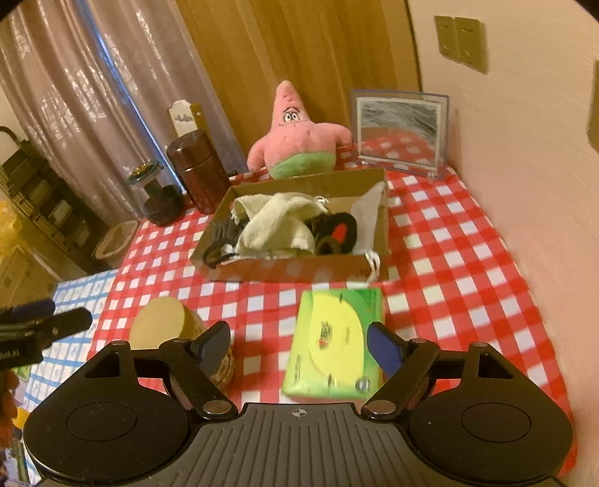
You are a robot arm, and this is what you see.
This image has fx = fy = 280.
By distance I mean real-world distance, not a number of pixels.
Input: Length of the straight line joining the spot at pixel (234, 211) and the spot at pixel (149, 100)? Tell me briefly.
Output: Just about 1.428 meters.
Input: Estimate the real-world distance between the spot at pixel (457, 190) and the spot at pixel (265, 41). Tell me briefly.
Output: Approximately 0.535 meters.
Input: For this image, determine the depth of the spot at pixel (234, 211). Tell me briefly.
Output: I'd say 0.460 meters.
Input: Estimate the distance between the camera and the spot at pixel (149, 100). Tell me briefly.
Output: Around 1.292 meters.
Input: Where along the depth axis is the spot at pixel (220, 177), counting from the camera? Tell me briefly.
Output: The camera is 0.639 meters from the spot at pixel (220, 177).
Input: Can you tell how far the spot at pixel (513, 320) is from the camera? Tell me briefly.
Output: That's 0.296 meters.
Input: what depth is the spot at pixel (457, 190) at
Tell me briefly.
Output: Roughly 0.481 meters from the viewpoint.
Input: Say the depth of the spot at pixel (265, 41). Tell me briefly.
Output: Roughly 0.494 meters.
